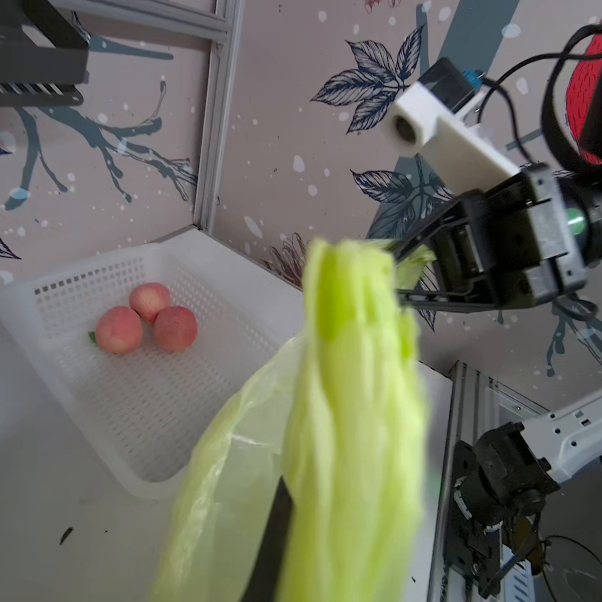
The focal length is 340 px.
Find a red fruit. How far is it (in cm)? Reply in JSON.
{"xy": [176, 324], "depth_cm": 52.8}
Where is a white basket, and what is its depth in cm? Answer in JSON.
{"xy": [142, 402], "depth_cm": 48.1}
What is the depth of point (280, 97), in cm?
71.7
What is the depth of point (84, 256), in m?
0.685
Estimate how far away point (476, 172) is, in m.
0.211
